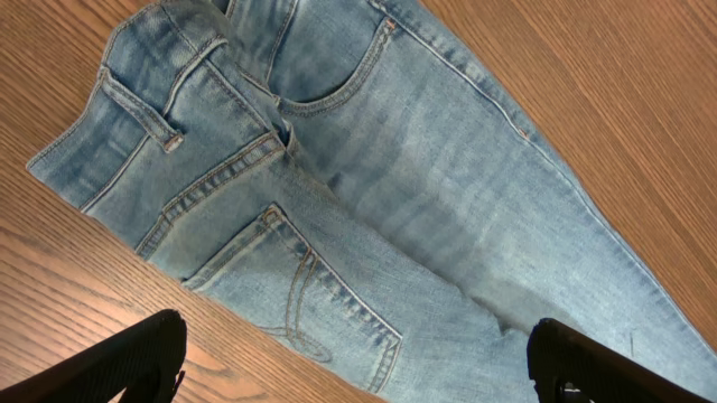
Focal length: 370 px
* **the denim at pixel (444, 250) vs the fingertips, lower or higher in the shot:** Higher.
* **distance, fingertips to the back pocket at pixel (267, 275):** 131 mm.
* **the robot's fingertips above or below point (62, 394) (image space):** Above.
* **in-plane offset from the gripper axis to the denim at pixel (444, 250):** 73 mm to the right, then 104 mm down.
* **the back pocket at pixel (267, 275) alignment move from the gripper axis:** 54 mm to the left, then 61 mm down.
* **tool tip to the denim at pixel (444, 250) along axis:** 195 mm.
